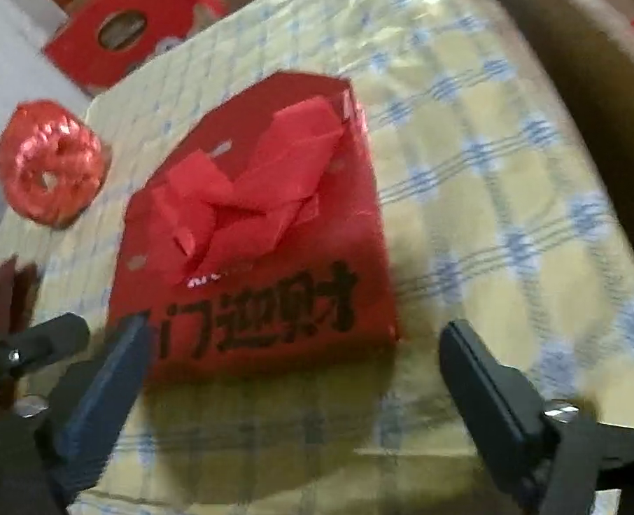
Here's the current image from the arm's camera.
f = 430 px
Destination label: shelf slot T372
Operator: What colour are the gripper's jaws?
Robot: The gripper's jaws are black.
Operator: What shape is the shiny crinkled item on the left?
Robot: Roughly round
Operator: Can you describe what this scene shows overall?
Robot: A gripper with two dark jaws is reaching over a table covered with a checked cloth. Between the jaws is a decorated package with folded paper on top and black Chinese writing on it. A shiny, crinkled item lies to the left, and another item with an oval opening is at the back.
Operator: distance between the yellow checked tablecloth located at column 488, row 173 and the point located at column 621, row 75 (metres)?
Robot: about 0.072 metres
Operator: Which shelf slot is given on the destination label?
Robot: Shelf slot T372
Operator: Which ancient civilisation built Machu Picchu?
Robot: The Inca
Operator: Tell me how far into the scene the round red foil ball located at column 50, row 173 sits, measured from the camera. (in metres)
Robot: about 0.278 metres
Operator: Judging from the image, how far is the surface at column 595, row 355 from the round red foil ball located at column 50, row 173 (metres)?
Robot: about 0.346 metres
